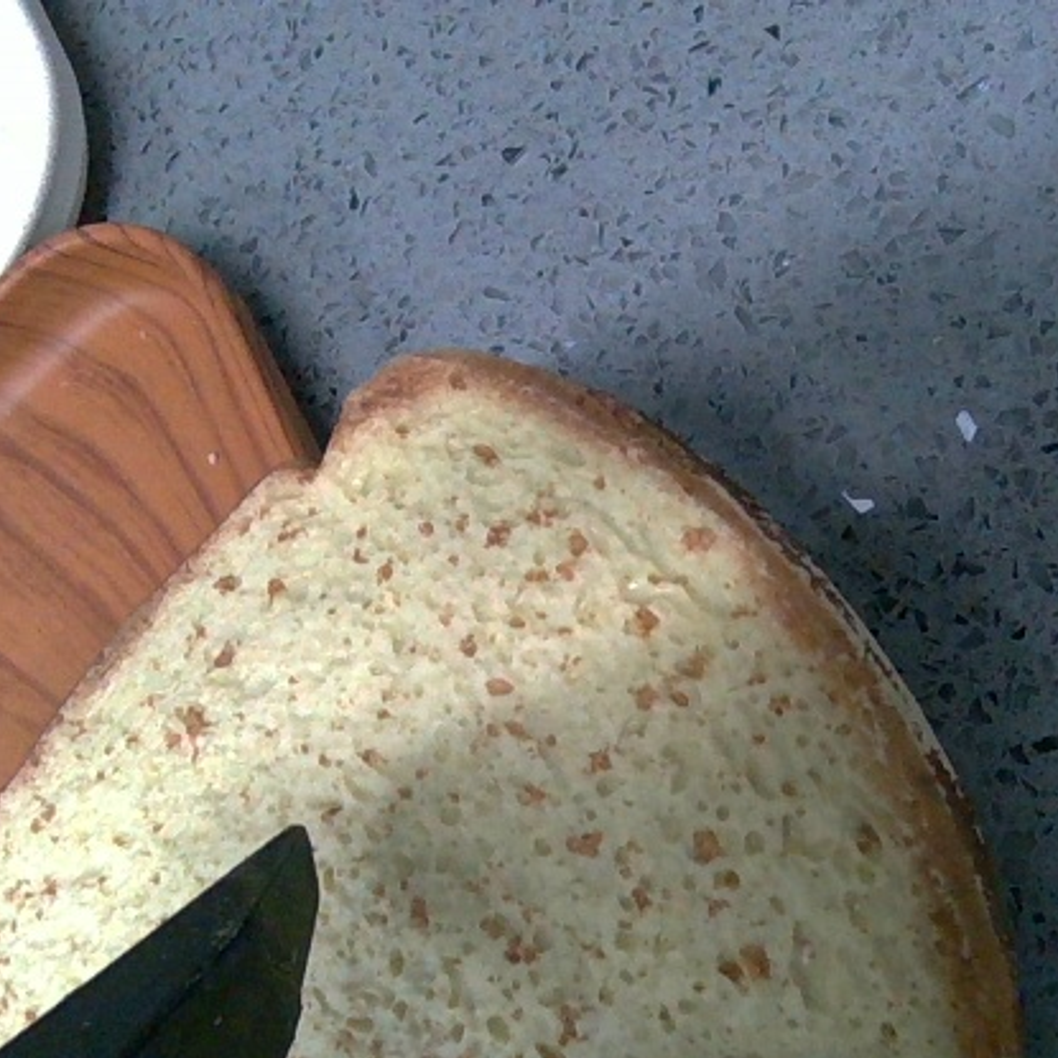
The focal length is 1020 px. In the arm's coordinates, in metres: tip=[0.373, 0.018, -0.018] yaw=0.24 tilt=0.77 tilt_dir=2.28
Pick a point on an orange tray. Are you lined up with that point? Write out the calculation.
Orange tray: pixel (98, 414)
Where the gripper would land if it went straight down: (709, 850)
Offset right in the picture ≈ -0.112 m
Offset up in the picture ≈ 0.064 m
Picture right, in the arm's axes = (cos(yaw), sin(yaw)) = (cos(0.24), sin(0.24)) = (0.971, 0.238)
Picture up, in the arm's axes = (-sin(yaw), cos(yaw)) = (-0.238, 0.971)
Move = offset right × picture right + offset up × picture up = -0.112 × (0.971, 0.238) + 0.064 × (-0.238, 0.971) = (-0.124, 0.035) m
Target = tip + move = (0.373, 0.018) + (-0.124, 0.035) = (0.249, 0.053) m
Length of the move = √((-0.124)² + 0.035²) = 0.129 m
Lined up (within 0.02 m)? 0.129 ≥ 0.02, so no
